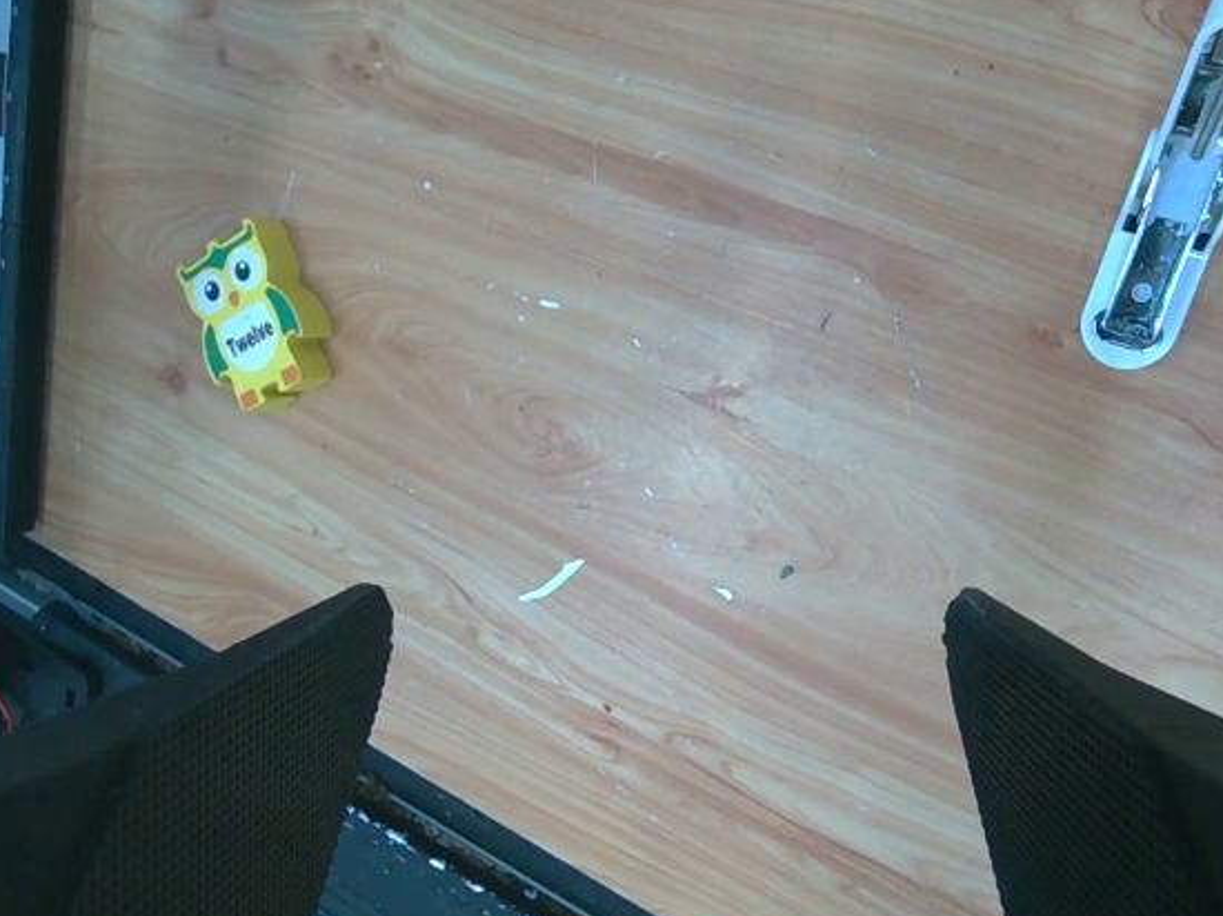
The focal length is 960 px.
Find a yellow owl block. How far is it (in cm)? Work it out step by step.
Position in the image: (256, 307)
Endpoints: (218, 240), (293, 396)
Size in pixels = √((293 − 218)² + (396 − 240)²) = 173 px
Actual size ≈ 7.2 cm
Distance from the camera = focal length × actual size ÷ size in pixels = 960 × 7.2 ÷ 173 = 40.0 cm
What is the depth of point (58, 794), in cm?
7.3
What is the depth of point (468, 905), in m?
0.413
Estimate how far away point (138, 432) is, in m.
0.445
